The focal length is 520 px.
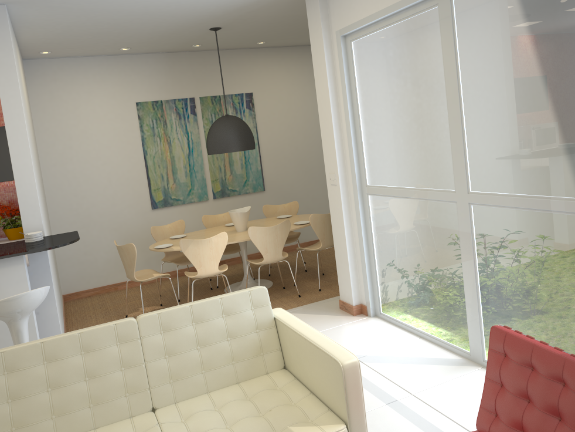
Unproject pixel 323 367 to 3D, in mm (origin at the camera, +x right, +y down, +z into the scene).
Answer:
(179, 754, 2651)

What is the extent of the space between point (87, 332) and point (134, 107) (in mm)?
4908

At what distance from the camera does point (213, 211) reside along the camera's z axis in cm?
770

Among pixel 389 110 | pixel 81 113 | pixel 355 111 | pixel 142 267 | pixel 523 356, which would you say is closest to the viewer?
pixel 523 356

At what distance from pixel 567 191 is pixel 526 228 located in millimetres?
386

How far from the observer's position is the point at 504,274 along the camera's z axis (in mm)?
3479

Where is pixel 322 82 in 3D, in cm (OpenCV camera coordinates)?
(34, -127, 489)

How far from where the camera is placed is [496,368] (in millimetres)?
2439

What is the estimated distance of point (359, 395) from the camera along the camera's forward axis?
2.51 meters

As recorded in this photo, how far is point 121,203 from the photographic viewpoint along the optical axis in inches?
281

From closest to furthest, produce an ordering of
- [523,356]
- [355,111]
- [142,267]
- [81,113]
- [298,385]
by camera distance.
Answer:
[523,356] → [298,385] → [355,111] → [81,113] → [142,267]

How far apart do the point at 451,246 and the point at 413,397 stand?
1113 mm

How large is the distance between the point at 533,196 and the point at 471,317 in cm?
111

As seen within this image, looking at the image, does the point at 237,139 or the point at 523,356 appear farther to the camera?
the point at 237,139

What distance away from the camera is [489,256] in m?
3.57

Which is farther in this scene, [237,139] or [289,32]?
[289,32]

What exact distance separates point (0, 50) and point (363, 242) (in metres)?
3.58

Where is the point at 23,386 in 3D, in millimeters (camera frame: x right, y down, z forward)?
(-1320, 850, 2643)

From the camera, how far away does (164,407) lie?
9.40ft

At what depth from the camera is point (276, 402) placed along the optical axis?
110 inches

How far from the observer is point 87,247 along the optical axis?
7020 mm

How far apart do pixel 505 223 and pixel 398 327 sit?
1.69 metres

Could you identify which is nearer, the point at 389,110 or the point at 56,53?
the point at 389,110
